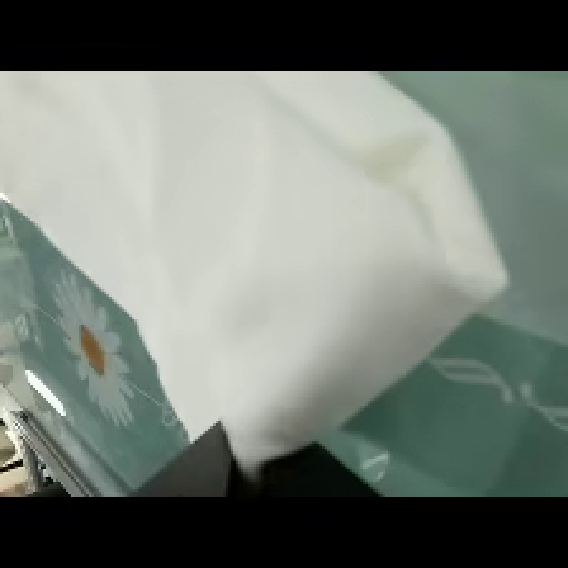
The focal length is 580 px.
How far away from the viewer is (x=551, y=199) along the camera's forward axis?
0.469 ft

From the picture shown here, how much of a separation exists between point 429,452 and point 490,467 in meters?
0.020

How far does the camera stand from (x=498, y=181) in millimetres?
150

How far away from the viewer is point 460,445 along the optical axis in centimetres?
18.4

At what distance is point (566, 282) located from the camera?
0.145m

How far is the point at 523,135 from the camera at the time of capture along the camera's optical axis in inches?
5.64

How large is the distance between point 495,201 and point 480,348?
0.042 metres

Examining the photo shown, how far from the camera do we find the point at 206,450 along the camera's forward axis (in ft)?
0.517

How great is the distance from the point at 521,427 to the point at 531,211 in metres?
0.065

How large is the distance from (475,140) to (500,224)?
2.3cm

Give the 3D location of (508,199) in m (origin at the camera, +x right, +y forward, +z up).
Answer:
(0.067, 0.148, 0.030)

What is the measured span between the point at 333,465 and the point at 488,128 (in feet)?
0.312

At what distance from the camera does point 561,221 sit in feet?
0.468

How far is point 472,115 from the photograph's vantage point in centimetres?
15.1

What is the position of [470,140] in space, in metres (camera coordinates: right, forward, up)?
(0.058, 0.152, 0.046)

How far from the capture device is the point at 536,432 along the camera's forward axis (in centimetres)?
16.8

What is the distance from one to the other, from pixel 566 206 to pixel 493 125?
27 millimetres

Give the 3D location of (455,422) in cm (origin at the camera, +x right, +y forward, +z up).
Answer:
(6.5, 18.2, -3.3)
